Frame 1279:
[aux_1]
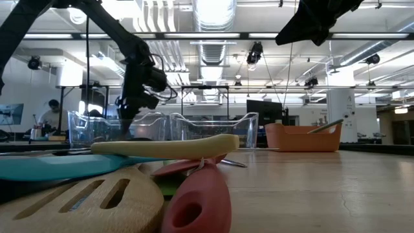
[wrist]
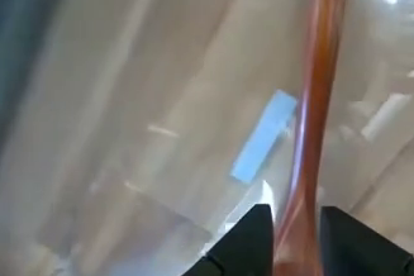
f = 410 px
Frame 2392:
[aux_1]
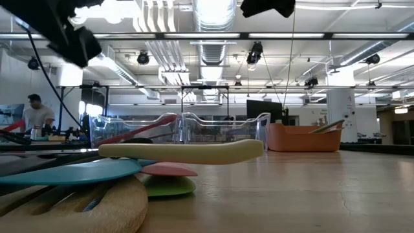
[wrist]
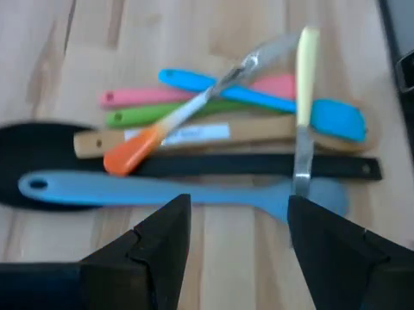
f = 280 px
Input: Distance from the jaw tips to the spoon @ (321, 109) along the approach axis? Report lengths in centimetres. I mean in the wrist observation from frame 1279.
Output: 6.6 cm
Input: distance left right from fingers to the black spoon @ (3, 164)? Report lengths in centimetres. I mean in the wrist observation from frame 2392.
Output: Left: 15.9 cm
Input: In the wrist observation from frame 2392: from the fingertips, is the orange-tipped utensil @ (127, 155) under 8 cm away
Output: No
